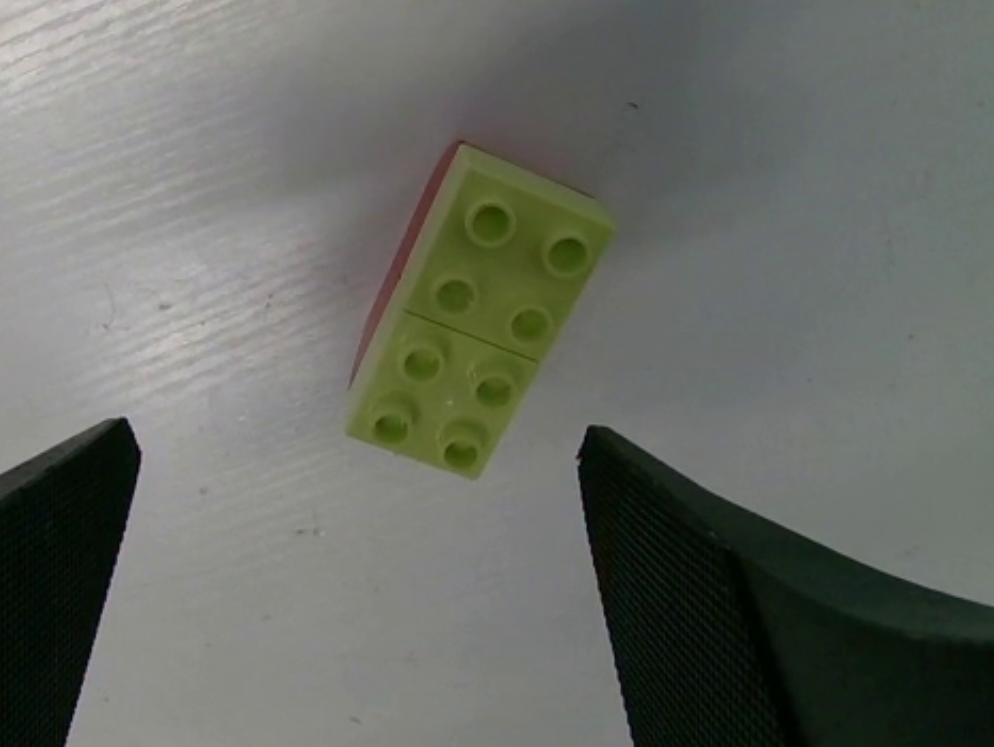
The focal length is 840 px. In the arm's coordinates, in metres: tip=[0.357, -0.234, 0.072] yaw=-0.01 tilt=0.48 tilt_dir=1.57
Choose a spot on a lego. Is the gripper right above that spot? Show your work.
Lego: pixel (436, 395)
Going straight down, the gripper lands at: (361, 371)
Offset right in the image ≈ 0.016 m
Offset up in the image ≈ -0.004 m
Image right, in the arm's axes = (cos(yaw), sin(yaw)) = (cos(-0.01), sin(-0.01)) = (1.000, -0.010)
Image up, in the arm's axes = (-sin(yaw), cos(yaw)) = (0.010, 1.000)
Move = offset right × image right + offset up × image up = 0.016 × (1.000, -0.010) + (-0.004) × (0.010, 1.000) = (0.016, -0.004) m
New position = tip + move = (0.357, -0.234) + (0.016, -0.004) = (0.373, -0.238) m
Distance to move = √(0.016² + (-0.004)²) = 0.016 m
Lined up (within 0.02 m)? 0.016 < 0.02, so yes
